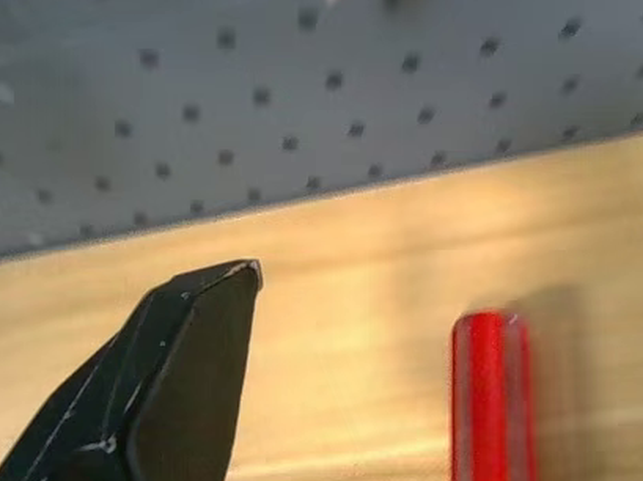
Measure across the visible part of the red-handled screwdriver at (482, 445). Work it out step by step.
Actual size ≈ 2.4 cm
Endpoints: (452, 447), (535, 443)
Size in pixels = √((535 − 452)² + (447 − 443)²) = 83 px
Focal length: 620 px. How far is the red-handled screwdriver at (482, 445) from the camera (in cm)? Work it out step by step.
Depth = focal length × actual size / size in pixels = 620 × 2.4 / 83 = 17.9 cm
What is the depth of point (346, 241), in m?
0.228
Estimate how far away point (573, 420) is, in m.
0.180
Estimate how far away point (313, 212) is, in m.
0.236
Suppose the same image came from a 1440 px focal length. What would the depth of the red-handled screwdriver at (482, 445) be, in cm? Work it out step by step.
Depth = focal length × actual size / size in pixels = 1440 × 2.4 / 83 = 41.6 cm
